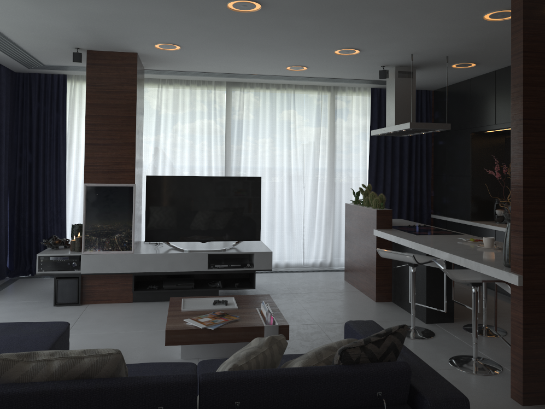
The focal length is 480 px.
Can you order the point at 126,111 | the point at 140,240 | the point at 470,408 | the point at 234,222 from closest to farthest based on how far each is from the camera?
the point at 470,408 < the point at 126,111 < the point at 234,222 < the point at 140,240

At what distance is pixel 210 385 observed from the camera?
5.93ft

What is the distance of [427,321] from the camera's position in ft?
14.6

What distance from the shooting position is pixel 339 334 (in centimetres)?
415

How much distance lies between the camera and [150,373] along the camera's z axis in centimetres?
256

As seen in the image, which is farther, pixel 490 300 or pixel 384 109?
pixel 384 109

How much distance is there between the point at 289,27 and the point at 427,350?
2779mm

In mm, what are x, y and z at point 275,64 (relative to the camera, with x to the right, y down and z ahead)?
(31, -1569, 5292)

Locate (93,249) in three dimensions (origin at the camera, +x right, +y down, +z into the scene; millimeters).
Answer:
(-1780, 439, 4865)

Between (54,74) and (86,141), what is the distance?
71.3 inches

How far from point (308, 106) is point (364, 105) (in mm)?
817

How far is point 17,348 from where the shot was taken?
9.33 feet

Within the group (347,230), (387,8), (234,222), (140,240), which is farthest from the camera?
(347,230)

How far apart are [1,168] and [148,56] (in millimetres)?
2315

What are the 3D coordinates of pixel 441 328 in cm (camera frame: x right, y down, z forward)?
(148, 107, 434)

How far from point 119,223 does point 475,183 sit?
14.0 feet

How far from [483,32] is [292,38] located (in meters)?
1.63

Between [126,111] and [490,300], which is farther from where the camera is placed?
[490,300]

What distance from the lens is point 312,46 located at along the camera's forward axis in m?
4.52

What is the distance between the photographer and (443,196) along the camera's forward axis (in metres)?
6.68

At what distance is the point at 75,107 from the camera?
6195 mm

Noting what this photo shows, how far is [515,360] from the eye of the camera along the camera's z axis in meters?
2.99

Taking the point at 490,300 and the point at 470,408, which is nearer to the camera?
the point at 470,408
